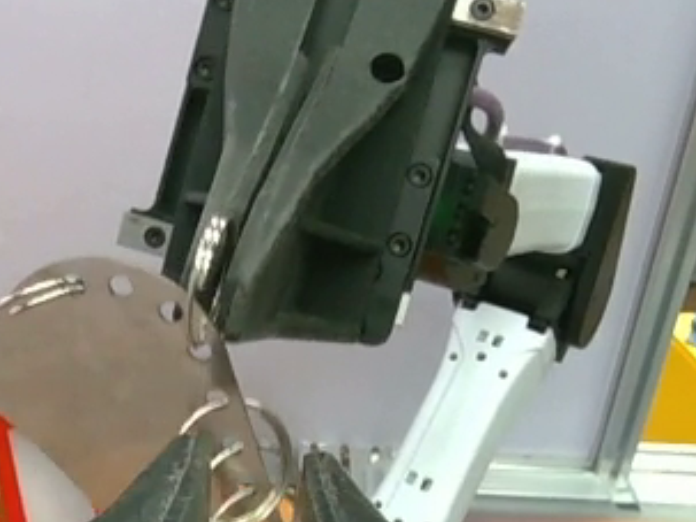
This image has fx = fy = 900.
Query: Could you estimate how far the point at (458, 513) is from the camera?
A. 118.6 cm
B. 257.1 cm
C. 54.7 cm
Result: C
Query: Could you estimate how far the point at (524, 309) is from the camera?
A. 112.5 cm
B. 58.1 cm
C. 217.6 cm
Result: B
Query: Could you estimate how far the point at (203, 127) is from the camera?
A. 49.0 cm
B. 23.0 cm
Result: B
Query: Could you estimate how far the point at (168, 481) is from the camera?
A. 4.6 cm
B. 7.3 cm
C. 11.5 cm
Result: C
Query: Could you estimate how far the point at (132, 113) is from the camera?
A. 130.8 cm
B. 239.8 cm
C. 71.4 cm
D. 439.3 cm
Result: C
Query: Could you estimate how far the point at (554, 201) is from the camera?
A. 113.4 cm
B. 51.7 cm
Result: B
